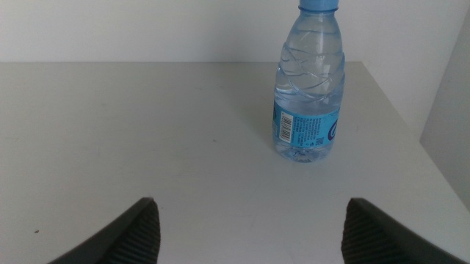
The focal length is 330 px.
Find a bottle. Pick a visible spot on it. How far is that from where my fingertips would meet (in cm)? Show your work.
Where the fingertips would meet: at (253, 220), depth ≈ 11.9 cm
Bottle: at (309, 85), depth ≈ 29.9 cm
Ahead = object depth - fingertip depth = 29.9 - 11.9 = 18.0 cm
Right of the fingertips ≈ 6.1 cm
Down from the fingertips ≈ -7.3 cm
Total distance = sqrt(ahead^2 + right^2 + down^2) = sqrt(18.0^2 + 6.1^2 + (-7.3)^2) = 20.4 cm
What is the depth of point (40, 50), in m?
0.566
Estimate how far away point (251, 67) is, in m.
0.562
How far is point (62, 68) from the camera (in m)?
0.548
